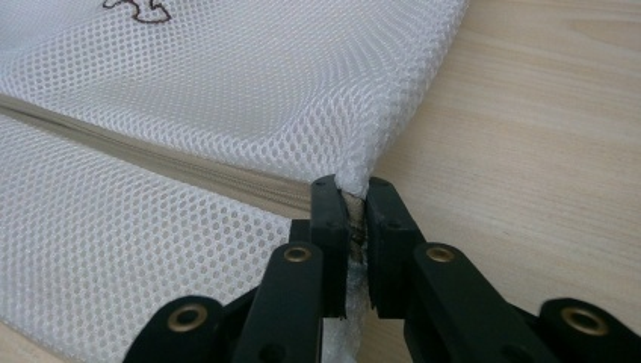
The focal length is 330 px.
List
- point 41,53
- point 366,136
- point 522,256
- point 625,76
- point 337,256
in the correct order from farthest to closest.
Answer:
1. point 41,53
2. point 625,76
3. point 522,256
4. point 366,136
5. point 337,256

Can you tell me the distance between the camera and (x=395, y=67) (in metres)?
0.131

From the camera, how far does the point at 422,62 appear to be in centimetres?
12.8

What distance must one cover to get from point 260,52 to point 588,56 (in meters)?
0.168

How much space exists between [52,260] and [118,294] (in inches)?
1.65

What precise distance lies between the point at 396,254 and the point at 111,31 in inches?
8.58

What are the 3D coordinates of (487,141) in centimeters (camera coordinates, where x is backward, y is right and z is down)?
(-15.1, 7.8, -1.9)

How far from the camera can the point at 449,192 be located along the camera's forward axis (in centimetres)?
14.4

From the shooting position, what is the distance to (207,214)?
0.126m

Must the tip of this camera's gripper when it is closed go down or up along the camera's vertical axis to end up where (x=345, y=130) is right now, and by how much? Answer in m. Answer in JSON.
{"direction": "up", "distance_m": 0.026}

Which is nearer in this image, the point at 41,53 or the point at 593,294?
the point at 593,294

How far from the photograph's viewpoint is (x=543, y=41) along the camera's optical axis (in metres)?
0.167

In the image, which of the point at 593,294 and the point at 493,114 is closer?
the point at 593,294

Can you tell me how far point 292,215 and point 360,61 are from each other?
0.276 feet

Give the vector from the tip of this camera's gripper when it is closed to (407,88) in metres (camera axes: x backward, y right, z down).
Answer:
(-0.003, 0.022, -0.041)

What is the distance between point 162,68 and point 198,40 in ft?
0.091

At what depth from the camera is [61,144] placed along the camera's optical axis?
0.173m

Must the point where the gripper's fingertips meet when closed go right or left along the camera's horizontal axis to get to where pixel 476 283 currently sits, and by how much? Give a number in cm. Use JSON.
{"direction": "right", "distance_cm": 2.1}

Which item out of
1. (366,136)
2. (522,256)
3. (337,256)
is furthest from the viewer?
(522,256)

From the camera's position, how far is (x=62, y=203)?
151 mm

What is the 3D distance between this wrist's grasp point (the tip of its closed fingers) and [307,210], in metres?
0.025

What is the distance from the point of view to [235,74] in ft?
0.595

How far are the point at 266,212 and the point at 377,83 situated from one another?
6.2 cm

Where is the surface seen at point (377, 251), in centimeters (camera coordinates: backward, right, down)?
(-7.7, 1.4, 1.6)

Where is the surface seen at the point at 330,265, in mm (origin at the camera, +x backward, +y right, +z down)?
(-78, 3, 20)

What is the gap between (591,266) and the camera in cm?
12.4

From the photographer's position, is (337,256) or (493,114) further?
(493,114)
